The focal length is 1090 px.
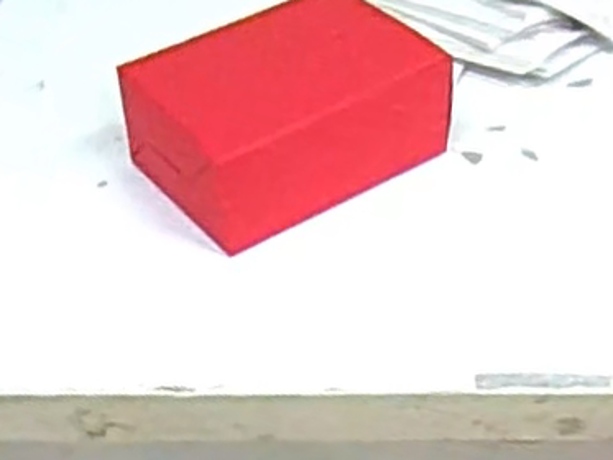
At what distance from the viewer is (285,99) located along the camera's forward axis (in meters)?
0.396

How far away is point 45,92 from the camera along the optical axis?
49.3cm

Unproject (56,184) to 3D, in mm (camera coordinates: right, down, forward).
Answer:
(-102, -18, 445)

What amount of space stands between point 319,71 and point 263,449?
5.48 inches

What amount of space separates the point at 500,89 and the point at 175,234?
15.9 centimetres

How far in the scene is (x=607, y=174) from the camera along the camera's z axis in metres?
0.435

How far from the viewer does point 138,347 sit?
372 mm

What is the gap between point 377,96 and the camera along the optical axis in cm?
40.3

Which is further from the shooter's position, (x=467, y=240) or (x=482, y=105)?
(x=482, y=105)

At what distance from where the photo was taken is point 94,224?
424mm

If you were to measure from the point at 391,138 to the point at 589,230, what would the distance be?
0.271ft

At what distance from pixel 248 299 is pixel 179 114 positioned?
0.073 metres

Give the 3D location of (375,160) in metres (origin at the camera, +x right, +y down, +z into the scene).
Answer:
(0.026, -0.027, 0.418)

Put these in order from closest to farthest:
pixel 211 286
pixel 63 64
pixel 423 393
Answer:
pixel 423 393, pixel 211 286, pixel 63 64

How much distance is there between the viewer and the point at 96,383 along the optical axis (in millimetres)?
360

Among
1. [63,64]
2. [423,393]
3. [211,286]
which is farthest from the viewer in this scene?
[63,64]

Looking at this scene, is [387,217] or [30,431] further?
[387,217]

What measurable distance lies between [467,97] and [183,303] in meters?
0.162

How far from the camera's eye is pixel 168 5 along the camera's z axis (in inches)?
21.89

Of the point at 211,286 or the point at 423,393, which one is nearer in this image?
the point at 423,393

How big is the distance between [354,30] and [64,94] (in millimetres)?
146

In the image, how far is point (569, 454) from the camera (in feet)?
1.284

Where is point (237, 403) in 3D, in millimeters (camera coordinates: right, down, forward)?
(-23, 57, 356)
